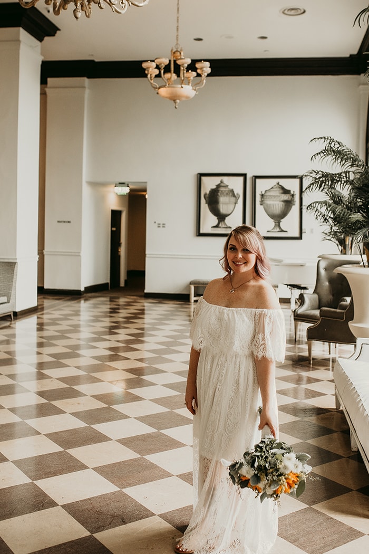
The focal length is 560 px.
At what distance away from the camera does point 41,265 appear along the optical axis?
14141 millimetres

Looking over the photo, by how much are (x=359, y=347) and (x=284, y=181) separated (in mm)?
8591

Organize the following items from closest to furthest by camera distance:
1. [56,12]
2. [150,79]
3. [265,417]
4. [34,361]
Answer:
[265,417]
[56,12]
[34,361]
[150,79]

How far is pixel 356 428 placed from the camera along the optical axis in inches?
135

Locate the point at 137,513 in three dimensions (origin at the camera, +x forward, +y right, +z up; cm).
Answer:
(301, -25, -126)

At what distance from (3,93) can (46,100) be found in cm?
423

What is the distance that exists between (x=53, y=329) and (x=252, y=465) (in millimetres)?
6960

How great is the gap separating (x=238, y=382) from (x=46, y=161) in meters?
11.9

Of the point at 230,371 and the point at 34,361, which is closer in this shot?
the point at 230,371

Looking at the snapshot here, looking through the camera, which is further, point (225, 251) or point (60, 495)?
point (60, 495)

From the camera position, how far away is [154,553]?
8.57 feet

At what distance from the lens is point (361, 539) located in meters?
2.79

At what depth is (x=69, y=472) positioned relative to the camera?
3.51 m

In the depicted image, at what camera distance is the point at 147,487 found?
3.33m

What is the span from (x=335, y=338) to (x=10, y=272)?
5543mm

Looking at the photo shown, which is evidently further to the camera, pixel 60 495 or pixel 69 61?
pixel 69 61

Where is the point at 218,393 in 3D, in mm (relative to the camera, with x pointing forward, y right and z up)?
(2512, 152, -519)

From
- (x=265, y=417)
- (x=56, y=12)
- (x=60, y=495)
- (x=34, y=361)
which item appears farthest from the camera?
(x=34, y=361)

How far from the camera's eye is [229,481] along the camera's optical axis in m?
2.50

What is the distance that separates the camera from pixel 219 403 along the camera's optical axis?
8.25 ft

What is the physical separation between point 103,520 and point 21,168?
801 centimetres

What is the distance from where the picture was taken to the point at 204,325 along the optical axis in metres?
2.56

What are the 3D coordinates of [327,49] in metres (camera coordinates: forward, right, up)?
(11.79, 2.99, 4.77)
